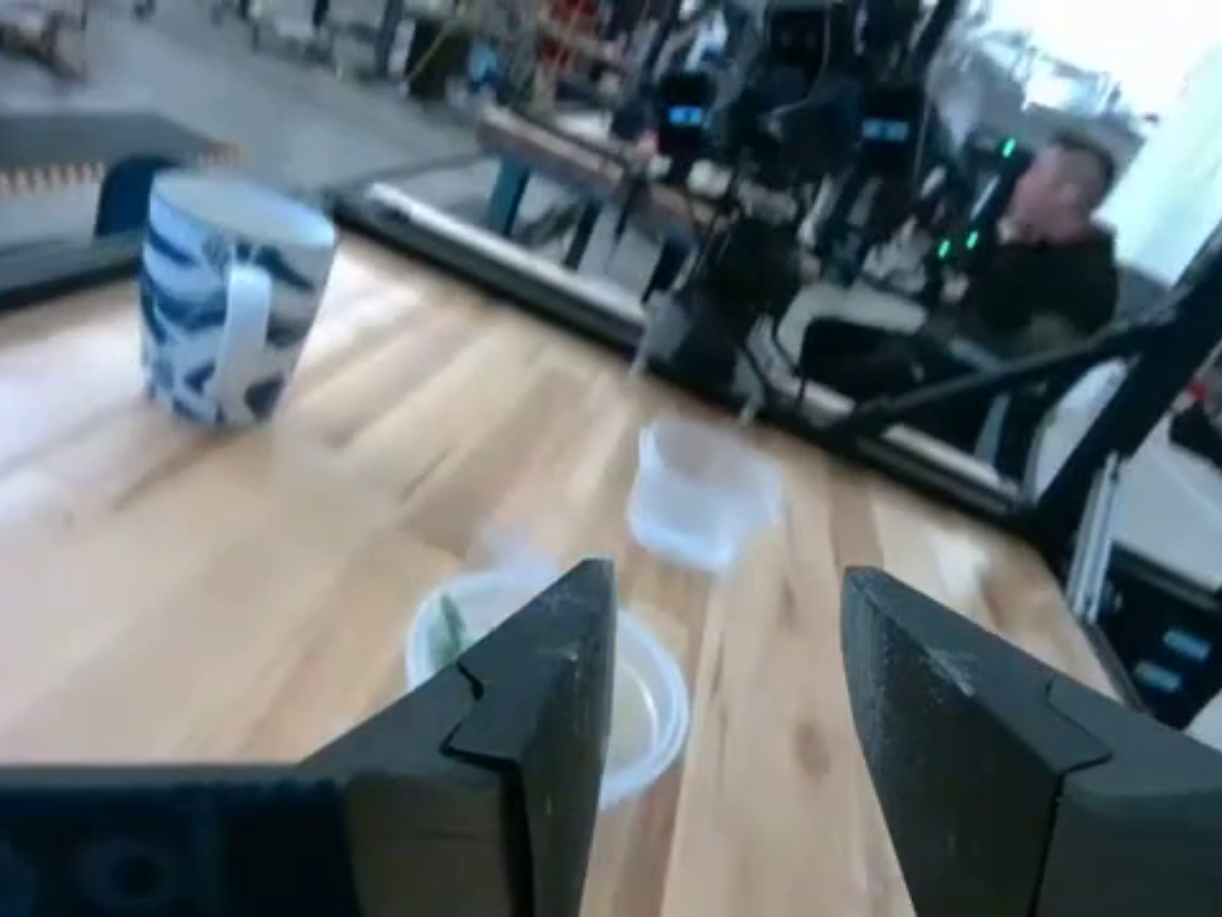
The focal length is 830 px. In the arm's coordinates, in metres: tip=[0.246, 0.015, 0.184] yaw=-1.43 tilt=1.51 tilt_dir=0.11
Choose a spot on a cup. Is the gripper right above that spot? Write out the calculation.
Cup: pixel (238, 243)
Spot straight below the gripper: below the image
Offset right in the image ≈ -0.195 m
Offset up in the image ≈ 0.301 m
Image right, in the arm's axes = (cos(yaw), sin(yaw)) = (cos(-1.43), sin(-1.43)) = (0.140, -0.990)
Image up, in the arm's axes = (-sin(yaw), cos(yaw)) = (0.990, 0.140)
Move = offset right × image right + offset up × image up = -0.195 × (0.140, -0.990) + 0.301 × (0.990, 0.140) = (0.271, 0.235) m
New position = tip + move = (0.246, 0.015) + (0.271, 0.235) = (0.517, 0.250) m
Length of the move = √(0.271² + 0.235²) = 0.359 m
Lined up (within 0.02 m)? 0.359 ≥ 0.02, so no
